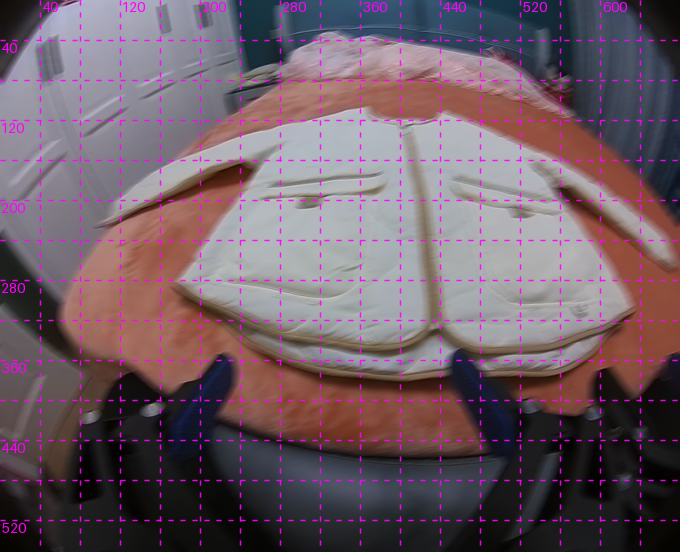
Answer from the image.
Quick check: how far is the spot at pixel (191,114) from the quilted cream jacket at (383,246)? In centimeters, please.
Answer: 167.2 cm.
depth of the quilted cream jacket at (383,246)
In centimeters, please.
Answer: 25.3 cm.
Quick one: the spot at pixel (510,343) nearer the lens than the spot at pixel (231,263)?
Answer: Yes.
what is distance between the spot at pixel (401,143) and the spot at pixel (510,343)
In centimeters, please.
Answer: 38.9 cm.
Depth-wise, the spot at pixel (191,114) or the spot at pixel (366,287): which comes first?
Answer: The spot at pixel (366,287).
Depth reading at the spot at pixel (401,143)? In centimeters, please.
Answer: 42.4 cm.
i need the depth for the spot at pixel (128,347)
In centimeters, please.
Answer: 21.3 cm.
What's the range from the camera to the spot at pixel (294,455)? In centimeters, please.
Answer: 17.9 cm.
